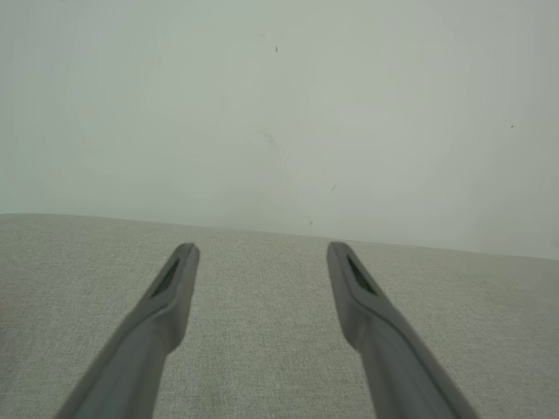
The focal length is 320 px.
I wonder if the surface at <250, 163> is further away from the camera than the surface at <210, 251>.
Yes.

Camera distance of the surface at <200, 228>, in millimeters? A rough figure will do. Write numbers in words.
Three hundred ninety-nine millimetres.

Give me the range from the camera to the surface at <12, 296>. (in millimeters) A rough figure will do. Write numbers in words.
Two hundred thirty-seven millimetres.

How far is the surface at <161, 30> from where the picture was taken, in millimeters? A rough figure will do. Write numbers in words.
Five hundred eleven millimetres.

